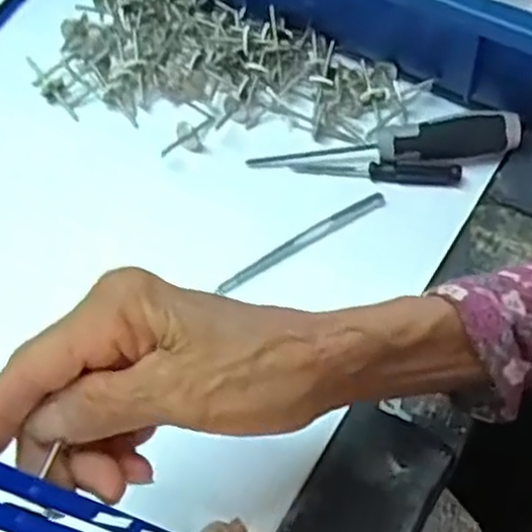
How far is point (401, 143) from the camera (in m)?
0.393
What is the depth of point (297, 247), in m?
0.390
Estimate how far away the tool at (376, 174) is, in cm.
40.5
